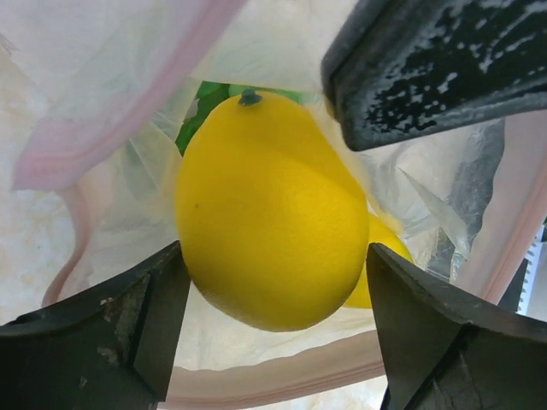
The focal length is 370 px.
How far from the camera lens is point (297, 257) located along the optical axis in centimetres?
10.6

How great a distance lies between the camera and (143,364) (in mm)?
99

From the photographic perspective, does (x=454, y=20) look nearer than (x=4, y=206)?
Yes

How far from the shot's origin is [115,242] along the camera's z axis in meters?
0.285

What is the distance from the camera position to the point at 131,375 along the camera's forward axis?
0.091 metres

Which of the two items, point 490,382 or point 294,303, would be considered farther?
point 294,303

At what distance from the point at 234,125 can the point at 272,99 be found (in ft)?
0.055

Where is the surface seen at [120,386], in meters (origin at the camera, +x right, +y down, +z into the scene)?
(-0.036, 0.042, 0.086)

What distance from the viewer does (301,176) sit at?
0.107 meters

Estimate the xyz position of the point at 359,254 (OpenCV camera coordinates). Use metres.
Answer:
(0.027, 0.016, 0.118)

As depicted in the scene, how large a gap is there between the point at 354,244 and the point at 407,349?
0.108 feet

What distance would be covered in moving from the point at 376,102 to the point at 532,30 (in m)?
0.021

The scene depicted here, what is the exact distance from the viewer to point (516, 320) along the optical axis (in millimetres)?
74

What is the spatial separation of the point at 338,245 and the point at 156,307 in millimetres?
57

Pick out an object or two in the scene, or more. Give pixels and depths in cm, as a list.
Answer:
- yellow citrus [271, 205]: 10.5 cm

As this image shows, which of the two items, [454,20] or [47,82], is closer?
[454,20]

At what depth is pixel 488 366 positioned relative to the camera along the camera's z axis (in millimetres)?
62

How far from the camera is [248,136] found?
4.36 inches
